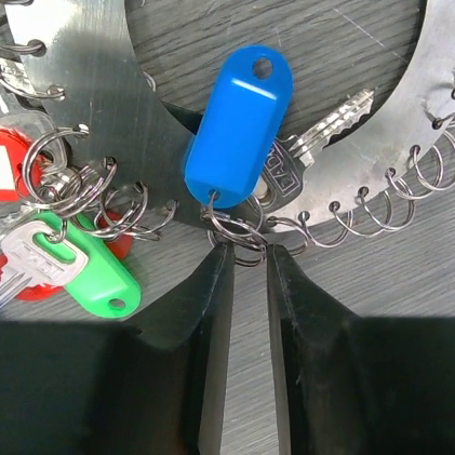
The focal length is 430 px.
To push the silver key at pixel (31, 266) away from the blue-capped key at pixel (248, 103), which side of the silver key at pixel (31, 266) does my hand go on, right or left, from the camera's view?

right

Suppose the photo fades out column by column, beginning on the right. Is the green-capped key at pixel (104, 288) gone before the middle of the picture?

no

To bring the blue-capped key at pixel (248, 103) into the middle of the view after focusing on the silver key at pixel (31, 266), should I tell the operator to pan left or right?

right

